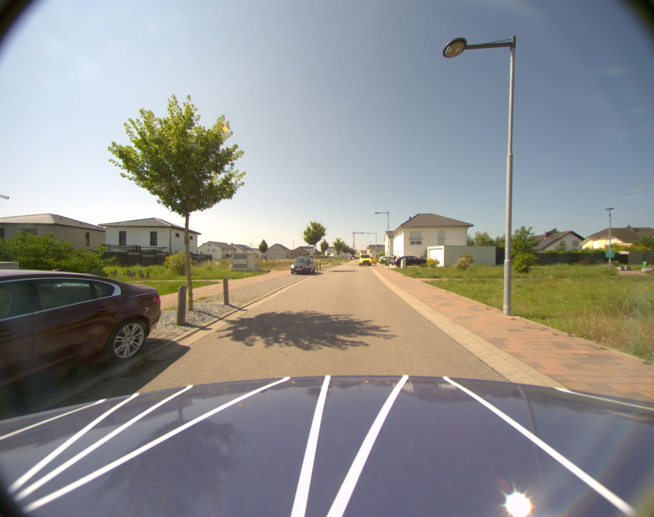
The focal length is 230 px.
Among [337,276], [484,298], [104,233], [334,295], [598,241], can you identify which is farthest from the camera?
[598,241]

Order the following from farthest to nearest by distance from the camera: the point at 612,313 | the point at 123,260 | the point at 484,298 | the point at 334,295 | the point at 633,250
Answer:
the point at 633,250, the point at 123,260, the point at 334,295, the point at 484,298, the point at 612,313

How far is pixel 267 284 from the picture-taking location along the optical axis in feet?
44.2

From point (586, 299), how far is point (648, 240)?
49535mm

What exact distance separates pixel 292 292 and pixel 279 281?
4308 millimetres

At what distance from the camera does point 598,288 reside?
30.6 feet

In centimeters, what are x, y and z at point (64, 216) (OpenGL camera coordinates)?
(-4448, 742, -3879)

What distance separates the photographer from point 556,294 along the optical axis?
8.31 m

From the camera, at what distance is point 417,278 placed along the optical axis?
49.9ft

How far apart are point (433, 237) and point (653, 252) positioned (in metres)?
29.5

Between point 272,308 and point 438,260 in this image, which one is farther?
point 438,260

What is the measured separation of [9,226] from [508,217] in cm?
5601

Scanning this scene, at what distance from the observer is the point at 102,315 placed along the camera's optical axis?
315cm

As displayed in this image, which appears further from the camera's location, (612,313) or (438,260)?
(438,260)

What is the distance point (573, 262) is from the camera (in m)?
28.3

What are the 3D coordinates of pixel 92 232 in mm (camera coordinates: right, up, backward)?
(-39973, 4891, -38982)

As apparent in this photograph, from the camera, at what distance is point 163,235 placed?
118ft

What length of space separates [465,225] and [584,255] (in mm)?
14992

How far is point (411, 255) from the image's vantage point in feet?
112

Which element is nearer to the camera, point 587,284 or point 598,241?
point 587,284

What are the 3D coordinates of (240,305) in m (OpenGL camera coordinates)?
(-3.06, -1.53, -7.98)

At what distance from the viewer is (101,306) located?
10.5 feet

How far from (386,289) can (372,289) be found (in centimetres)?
67
